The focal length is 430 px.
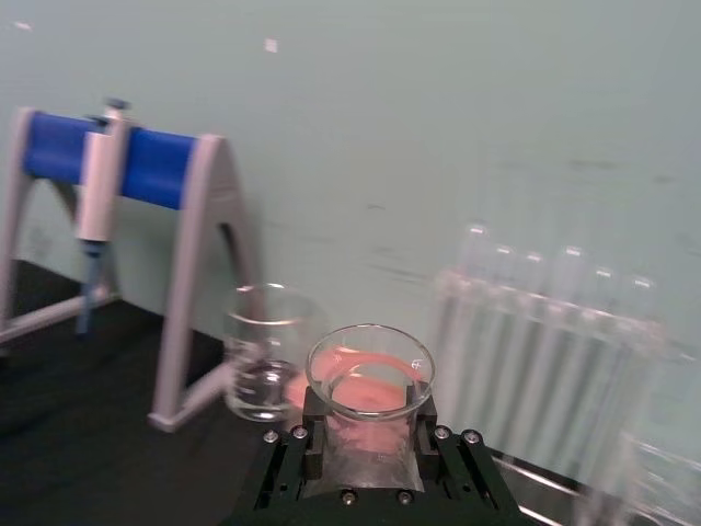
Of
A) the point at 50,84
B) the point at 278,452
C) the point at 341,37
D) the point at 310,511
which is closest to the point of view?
the point at 310,511

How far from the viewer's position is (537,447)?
16.08 inches

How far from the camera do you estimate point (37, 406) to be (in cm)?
42.2

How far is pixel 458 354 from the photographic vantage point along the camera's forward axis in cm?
41.7

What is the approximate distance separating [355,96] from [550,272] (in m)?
0.23

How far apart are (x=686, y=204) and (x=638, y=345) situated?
0.354ft

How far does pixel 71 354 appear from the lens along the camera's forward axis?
1.663 ft

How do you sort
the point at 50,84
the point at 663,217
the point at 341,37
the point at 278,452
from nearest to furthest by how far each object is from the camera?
the point at 278,452 < the point at 663,217 < the point at 341,37 < the point at 50,84

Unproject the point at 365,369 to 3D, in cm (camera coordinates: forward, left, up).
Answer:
(16.6, -0.7, -4.1)

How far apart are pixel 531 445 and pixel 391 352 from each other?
325 millimetres

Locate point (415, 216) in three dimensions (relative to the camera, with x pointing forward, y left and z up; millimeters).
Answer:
(407, -64, 44)

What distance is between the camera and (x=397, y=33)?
369 mm

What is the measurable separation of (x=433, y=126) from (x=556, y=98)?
9.9 cm

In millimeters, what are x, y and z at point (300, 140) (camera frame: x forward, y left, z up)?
(443, 48, 126)

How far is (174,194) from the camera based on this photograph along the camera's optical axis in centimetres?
40.1

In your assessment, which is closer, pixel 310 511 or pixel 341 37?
pixel 310 511

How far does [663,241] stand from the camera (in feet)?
1.05

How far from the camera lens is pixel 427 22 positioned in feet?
1.17

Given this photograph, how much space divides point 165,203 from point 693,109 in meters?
0.43

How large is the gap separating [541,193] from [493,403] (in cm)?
20.5

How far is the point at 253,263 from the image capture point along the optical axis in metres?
0.47

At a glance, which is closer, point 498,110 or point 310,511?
point 310,511

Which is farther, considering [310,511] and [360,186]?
[360,186]
